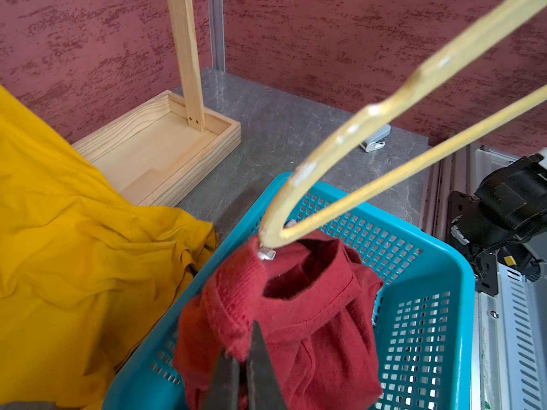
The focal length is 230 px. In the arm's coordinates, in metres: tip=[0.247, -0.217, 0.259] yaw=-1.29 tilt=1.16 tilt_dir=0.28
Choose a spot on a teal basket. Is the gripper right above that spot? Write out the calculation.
Teal basket: at (425, 298)
Where the gripper would land: (242, 333)
Gap right in the image ≈ 0.239 m
Gap up in the image ≈ 0.080 m
Image right, in the arm's axes = (cos(yaw), sin(yaw)) = (cos(-1.29), sin(-1.29)) = (0.277, -0.961)
Image up, in the arm's axes = (-sin(yaw), cos(yaw)) = (0.961, 0.277)
Move = gap right × image right + gap up × image up = 0.239 × (0.277, -0.961) + 0.080 × (0.961, 0.277) = (0.143, -0.208) m
Goal = tip + move = (0.247, -0.217) + (0.143, -0.208) = (0.390, -0.425) m
Distance to move = √(0.143² + (-0.208)²) = 0.252 m
Lined up (within 0.02 m)? 0.252 ≥ 0.02, so no
